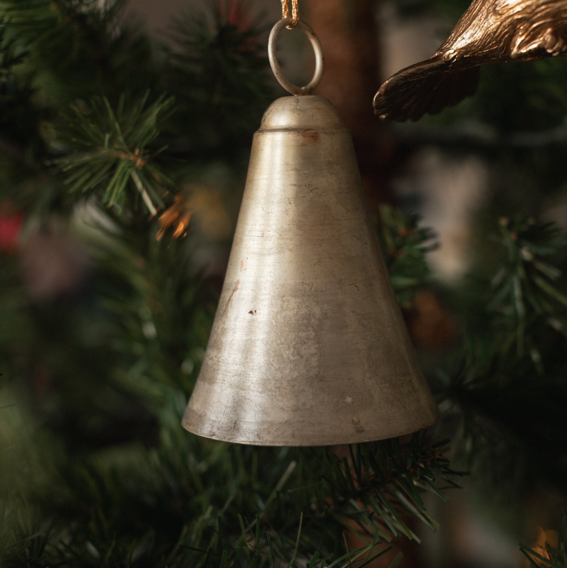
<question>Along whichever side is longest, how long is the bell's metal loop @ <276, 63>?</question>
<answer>0.9 in</answer>
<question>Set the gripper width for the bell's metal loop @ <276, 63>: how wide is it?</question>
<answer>0.6 in</answer>
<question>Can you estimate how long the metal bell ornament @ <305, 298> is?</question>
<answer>4.7 in</answer>
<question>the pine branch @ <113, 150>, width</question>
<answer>1.6 in</answer>
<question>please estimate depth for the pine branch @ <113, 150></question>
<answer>10.6 in</answer>
